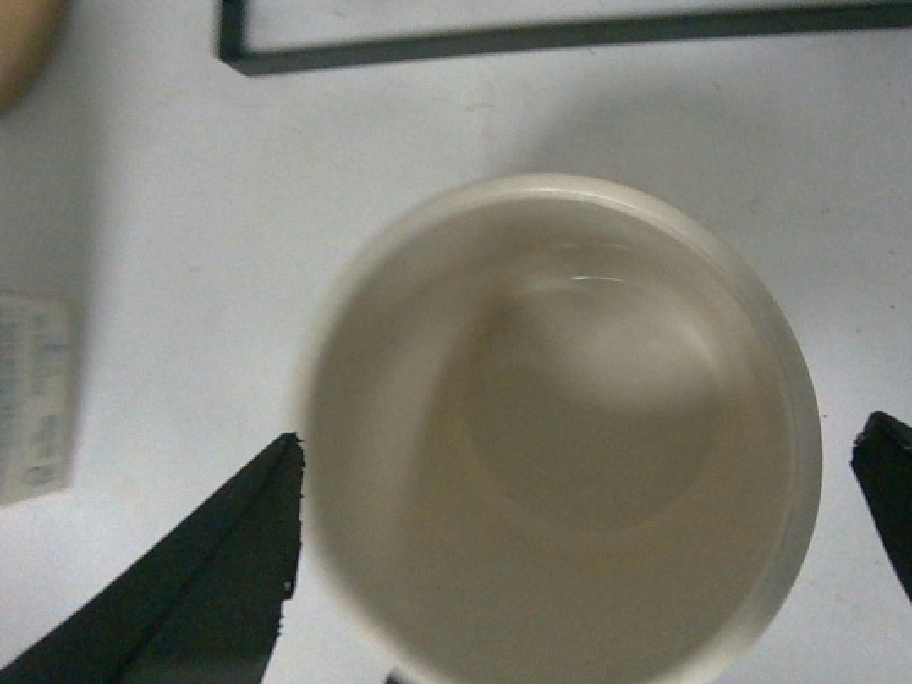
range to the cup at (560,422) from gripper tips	9.8 cm
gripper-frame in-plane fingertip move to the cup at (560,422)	1.1 cm to the right, 6.3 cm down
